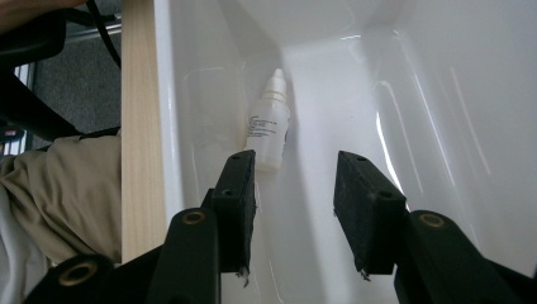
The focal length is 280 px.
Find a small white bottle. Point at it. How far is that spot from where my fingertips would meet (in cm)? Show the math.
Where the fingertips would meet: pixel (289, 173), depth ≈ 11.2 cm
Small white bottle: pixel (271, 112), depth ≈ 21.1 cm
Forward = object depth − fingertip depth = 21.1 − 11.2 = 9.9 cm
Right of the fingertips ≈ -0.6 cm
Down from the fingertips ≈ -3.9 cm
Total distance = √(forward² + right² + down²) = √(9.9² + (-0.6)² + (-3.9)²) = 10.7 cm
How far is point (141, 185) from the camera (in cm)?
24.7
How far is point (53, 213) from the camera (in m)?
0.317
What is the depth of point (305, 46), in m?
0.245
